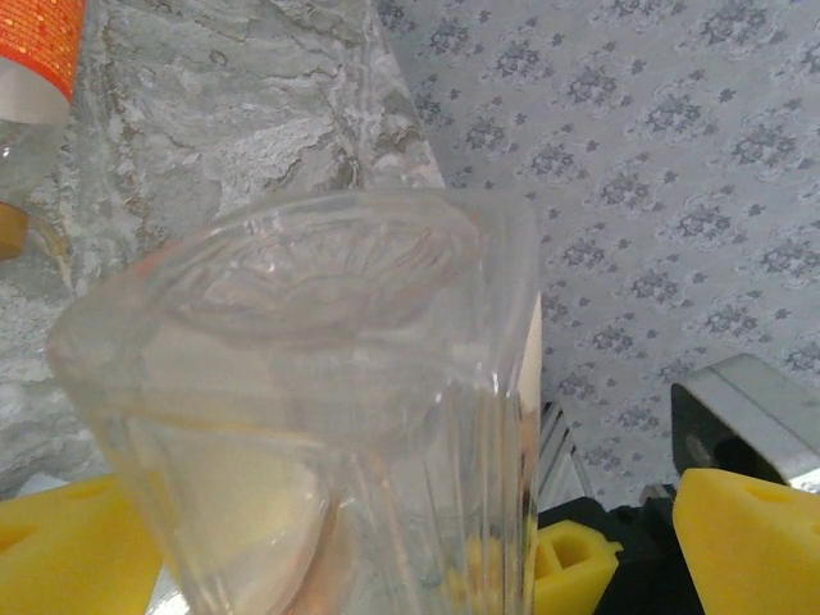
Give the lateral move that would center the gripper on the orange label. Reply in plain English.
Laterally, the orange label lies away from the gripper tips by 6.4 inches to the left.

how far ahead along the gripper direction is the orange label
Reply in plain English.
Counting only the direction the gripper points, the orange label is ahead of the jaw tips by 6.7 inches.

